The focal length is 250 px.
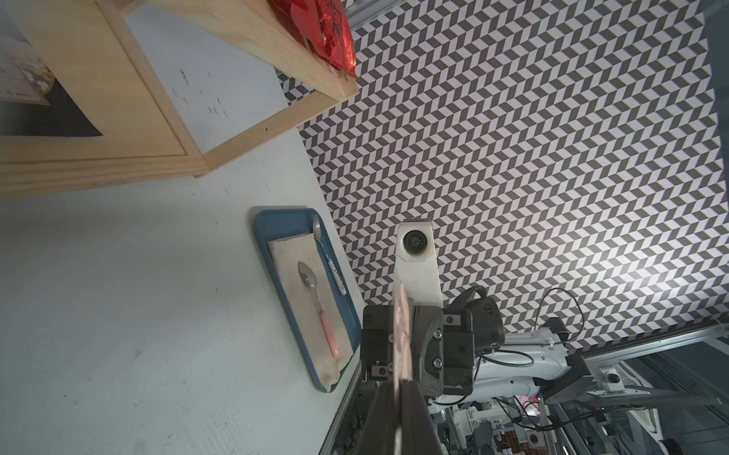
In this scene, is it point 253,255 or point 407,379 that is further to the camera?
point 253,255

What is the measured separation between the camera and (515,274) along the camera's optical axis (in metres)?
0.70

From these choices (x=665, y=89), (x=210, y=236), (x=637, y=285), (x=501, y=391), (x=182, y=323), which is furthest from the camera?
(x=637, y=285)

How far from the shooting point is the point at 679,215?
1.993 feet

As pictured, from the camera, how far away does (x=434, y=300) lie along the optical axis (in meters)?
0.24

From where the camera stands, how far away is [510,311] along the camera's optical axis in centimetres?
72.6

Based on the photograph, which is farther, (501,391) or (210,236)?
(501,391)

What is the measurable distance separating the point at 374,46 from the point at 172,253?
63.2 centimetres

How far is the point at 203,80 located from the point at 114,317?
0.34 m

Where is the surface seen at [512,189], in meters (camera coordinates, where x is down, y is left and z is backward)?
(-0.129, -0.327, -0.653)

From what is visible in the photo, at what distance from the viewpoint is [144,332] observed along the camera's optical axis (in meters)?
0.23

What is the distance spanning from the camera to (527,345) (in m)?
0.39

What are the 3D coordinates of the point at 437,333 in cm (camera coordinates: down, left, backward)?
(7.3, -4.5, -21.9)

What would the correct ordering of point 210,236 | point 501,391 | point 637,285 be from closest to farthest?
1. point 210,236
2. point 501,391
3. point 637,285

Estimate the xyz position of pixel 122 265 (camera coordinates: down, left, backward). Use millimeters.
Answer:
(20, 234, -225)

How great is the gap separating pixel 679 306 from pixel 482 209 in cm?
55.2

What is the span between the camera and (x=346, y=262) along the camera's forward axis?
2.463ft

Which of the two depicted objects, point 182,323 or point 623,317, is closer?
point 182,323

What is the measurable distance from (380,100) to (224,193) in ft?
1.51

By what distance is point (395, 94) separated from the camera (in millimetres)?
651

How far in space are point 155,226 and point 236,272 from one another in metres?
0.10

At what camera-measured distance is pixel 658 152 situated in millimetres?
587

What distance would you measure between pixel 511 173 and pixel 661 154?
12.79 inches
